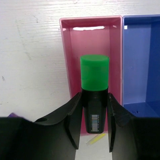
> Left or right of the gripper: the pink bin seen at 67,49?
Left.
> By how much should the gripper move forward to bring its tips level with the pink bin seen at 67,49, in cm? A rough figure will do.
6 cm.
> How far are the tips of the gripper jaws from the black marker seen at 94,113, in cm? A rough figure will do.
2 cm.
